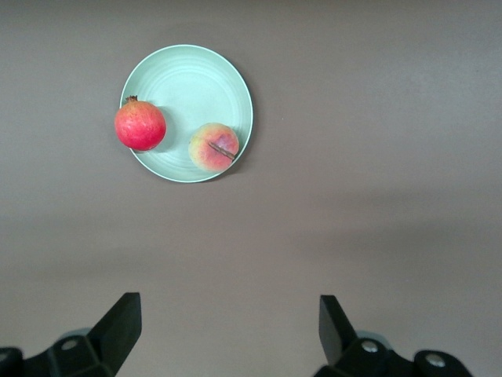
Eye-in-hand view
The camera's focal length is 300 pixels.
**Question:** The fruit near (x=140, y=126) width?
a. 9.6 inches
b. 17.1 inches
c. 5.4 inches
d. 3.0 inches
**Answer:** d

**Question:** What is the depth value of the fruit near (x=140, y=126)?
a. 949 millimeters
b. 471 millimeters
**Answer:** b

